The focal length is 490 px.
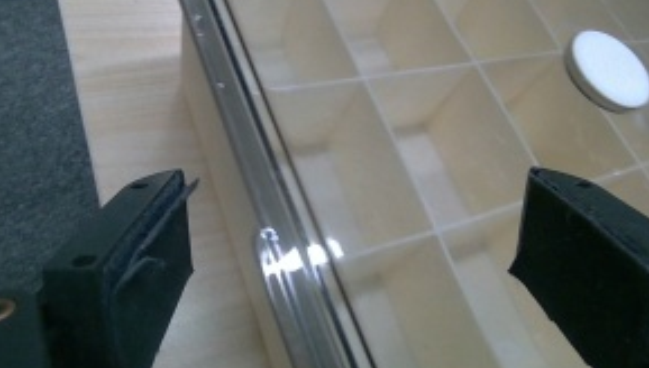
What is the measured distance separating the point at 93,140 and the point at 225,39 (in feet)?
0.309

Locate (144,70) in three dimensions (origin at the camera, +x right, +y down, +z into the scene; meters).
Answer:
(-0.080, -0.050, 0.212)

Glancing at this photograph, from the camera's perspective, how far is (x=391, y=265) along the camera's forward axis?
0.606ft

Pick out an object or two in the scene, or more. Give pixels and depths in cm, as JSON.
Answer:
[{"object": "white round disc", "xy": [609, 70], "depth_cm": 18.1}]

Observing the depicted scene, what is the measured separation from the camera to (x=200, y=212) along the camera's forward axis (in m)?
0.193

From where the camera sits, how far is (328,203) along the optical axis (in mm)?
208

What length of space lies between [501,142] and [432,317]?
0.261 feet

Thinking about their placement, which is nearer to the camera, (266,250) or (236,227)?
(266,250)

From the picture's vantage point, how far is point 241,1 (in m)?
0.207

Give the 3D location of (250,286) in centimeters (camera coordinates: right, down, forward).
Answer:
(-2.8, 3.8, 18.1)

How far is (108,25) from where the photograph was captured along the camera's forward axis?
0.216 meters

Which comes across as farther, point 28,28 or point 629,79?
point 28,28

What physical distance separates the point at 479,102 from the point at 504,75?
30 mm

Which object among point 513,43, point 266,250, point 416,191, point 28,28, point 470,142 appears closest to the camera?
point 266,250

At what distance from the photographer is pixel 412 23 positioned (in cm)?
23.5

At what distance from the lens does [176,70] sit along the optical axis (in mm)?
217

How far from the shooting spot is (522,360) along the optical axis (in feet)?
0.676

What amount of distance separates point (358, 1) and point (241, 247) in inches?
5.33
